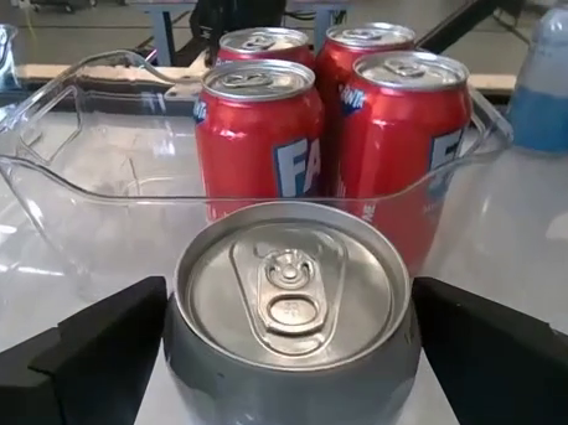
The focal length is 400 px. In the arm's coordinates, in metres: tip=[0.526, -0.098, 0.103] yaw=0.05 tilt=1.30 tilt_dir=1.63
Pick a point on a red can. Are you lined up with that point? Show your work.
Red can: pixel (259, 113)
Where the gripper would land, going straight down: (295, 296)
Error right in the image: about -0.009 m
Error up in the image: about 0.095 m
Image right, in the arm's axes = (cos(yaw), sin(yaw)) = (cos(0.05), sin(0.05)) = (0.999, 0.050)
Image up, in the arm's axes = (-sin(yaw), cos(yaw)) = (-0.050, 0.999)
Move = error right * image right + error up * image up = -0.009 * (0.999, 0.050) + 0.095 * (-0.050, 0.999) = (-0.014, 0.094) m
New position = tip + move = (0.526, -0.098) + (-0.014, 0.094) = (0.512, -0.004) m
Distance to move = sqrt((-0.014)^2 + 0.094^2) = 0.095 m
Lined up (within 0.02 m)? 0.095 >= 0.02, so no
